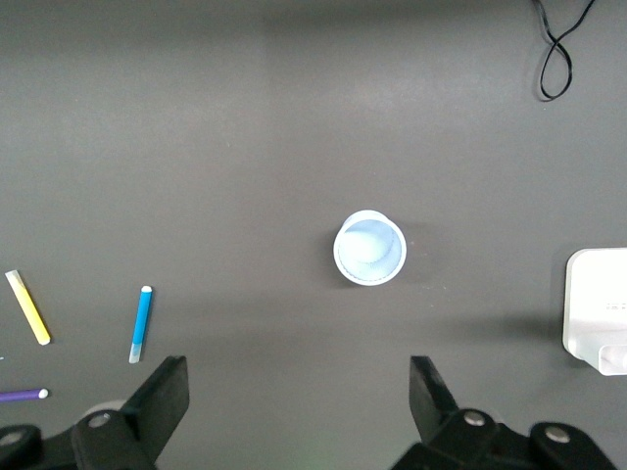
Camera-to-pale blue cup range?
About 21.7 inches.
Given 45 inches, is the point at column 570, row 211 nearer the camera than that? Reply YES or NO.
YES
